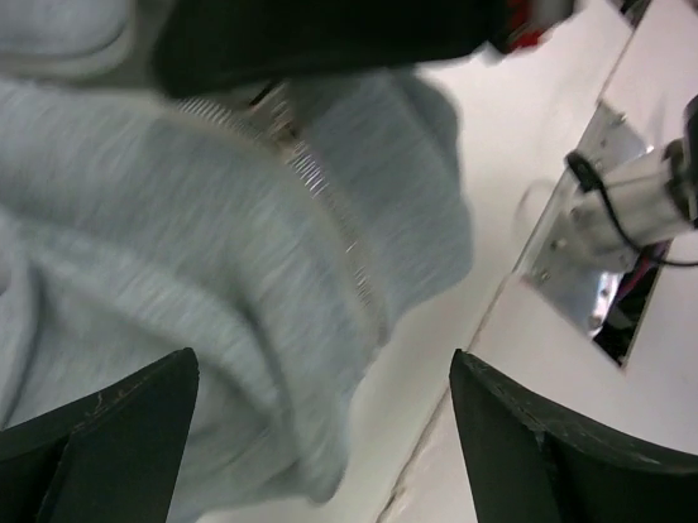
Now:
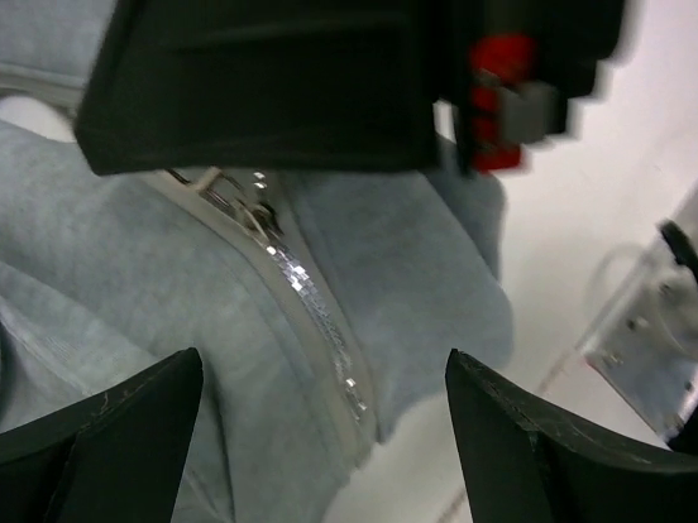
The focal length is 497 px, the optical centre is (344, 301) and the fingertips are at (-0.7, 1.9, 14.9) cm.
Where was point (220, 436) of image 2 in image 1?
[259, 338]
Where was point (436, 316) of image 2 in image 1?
[418, 225]
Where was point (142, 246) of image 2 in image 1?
[169, 177]
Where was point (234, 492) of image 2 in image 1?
[287, 378]
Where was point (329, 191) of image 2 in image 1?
[336, 110]
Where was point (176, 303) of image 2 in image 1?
[202, 228]
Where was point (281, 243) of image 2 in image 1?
[303, 155]
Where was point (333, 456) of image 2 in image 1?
[352, 350]
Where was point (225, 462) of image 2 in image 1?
[269, 358]
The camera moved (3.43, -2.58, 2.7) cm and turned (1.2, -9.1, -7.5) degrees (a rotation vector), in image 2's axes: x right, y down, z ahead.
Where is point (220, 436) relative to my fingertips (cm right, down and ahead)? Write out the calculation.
Same point in image 1: (259, 338)
Lens distortion: small
With the camera's turn undone = (259, 338) rotated by (-1.2, 9.1, 7.5) degrees = (334, 342)
Shift in x = 334 − 220 = 114 px
Pixels from centre = 334 − 344 = -10 px
Depth = (focal length × move right − pixels from centre × move ahead) / shift = (497 × 3.43 − (-10) × 2.7) / 114 = (1704.71 − (-27)) / 114 = 1731.71 / 114 = 15.2 cm
Right of the camera = (x − centre x) × depth / focal length = (220 − 344) × 15.2 / 497 = -3.8 cm
Down from the camera = (y − centre y) × depth / focal length = (436 − 301) × 15.2 / 497 = 4.1 cm
From the fingertips = (right, down, depth) − fingertips = (-3.8, 4.1, 15.2) − (-0.7, 1.9, 14.9) = (-3.1, 2.2, 0.3) cm
Between the fingers? maybe
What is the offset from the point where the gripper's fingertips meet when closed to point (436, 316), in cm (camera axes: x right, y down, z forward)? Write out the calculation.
Same point in image 1: (418, 225)
Lens distortion: small
With the camera's turn undone = (418, 225) rotated by (-1.2, 9.1, 7.5) degrees = (510, 249)
Shift in x = 510 − 436 = 74 px
Pixels from centre = 510 − 344 = 166 px
Depth = (focal length × move right − pixels from centre × move ahead) / shift = (497 × 3.43 − 166 × 2.7) / 74 = (1704.71 − 448.2) / 74 = 1256.51 / 74 = 17.0 cm
Right of the camera = (x − centre x) × depth / focal length = (436 − 344) × 17.0 / 497 = 3.1 cm
Down from the camera = (y − centre y) × depth / focal length = (316 − 301) × 17.0 / 497 = 0.5 cm
From the fingertips = (right, down, depth) − fingertips = (3.1, 0.5, 17.0) − (-0.7, 1.9, 14.9) = (3.8, -1.4, 2.1) cm
Between the fingers? no
